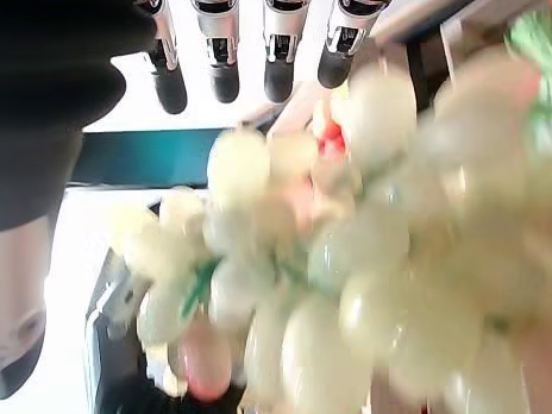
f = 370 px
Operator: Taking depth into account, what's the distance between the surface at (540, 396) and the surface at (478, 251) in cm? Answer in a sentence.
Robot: They're about 4.8 centimeters apart.
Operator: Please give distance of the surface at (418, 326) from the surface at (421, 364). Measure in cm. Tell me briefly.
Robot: ~0.9 centimeters
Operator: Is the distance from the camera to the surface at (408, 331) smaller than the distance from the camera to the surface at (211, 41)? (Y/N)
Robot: Y
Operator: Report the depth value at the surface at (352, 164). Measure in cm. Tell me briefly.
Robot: Approximately 10.7 centimeters.
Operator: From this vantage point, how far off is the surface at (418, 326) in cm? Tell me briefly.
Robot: Roughly 8.8 centimeters.
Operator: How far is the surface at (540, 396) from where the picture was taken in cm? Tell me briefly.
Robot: Depth: 10.3 centimeters.
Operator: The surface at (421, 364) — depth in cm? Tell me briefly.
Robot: Estimated at 8.9 centimeters.
